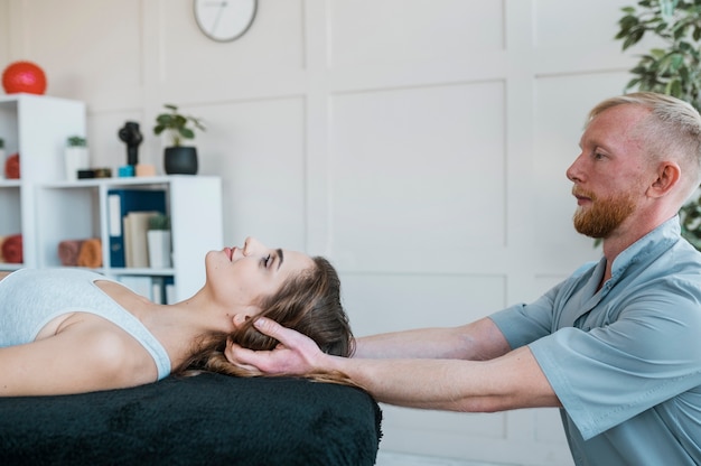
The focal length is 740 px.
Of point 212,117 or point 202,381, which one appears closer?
point 202,381

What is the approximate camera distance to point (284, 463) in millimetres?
922

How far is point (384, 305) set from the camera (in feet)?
10.5

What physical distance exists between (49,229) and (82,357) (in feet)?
8.47

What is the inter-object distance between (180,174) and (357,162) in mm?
794

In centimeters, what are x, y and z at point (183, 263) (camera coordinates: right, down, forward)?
(-73, 13, 323)

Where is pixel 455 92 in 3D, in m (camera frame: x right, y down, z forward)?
(0.43, -0.58, 3.06)

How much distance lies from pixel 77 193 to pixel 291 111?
48.2 inches

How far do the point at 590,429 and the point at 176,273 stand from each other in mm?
2240

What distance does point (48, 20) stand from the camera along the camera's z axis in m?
3.90

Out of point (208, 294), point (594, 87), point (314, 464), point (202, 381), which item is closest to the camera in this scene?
point (314, 464)

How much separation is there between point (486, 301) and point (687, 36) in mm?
1228

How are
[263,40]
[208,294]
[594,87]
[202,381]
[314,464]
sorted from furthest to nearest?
[263,40] → [594,87] → [208,294] → [202,381] → [314,464]

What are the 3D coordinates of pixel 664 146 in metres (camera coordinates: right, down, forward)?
(0.63, -0.17, 1.50)

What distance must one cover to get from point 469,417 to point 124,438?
2.33 metres

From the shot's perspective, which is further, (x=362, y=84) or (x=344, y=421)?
(x=362, y=84)

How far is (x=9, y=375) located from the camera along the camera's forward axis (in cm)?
118

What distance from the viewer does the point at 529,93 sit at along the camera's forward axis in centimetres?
293

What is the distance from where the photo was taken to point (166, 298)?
3.29 metres

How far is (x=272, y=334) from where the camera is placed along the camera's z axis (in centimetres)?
138

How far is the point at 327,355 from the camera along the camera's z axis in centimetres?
137

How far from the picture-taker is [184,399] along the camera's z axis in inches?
43.7
